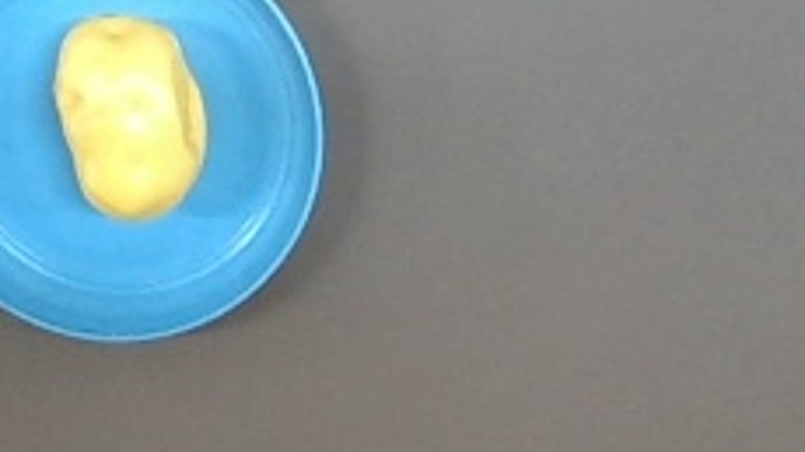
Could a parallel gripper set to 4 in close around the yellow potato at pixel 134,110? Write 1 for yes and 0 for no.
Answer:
1
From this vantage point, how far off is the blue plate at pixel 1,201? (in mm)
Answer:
Depth: 653 mm.
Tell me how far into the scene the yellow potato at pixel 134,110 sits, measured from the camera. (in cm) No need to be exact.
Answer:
About 59 cm.
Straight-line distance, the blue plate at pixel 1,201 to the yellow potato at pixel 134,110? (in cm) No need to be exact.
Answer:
Roughly 10 cm in a straight line.
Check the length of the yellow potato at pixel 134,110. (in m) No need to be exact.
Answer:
I make the yellow potato at pixel 134,110 about 0.09 m.
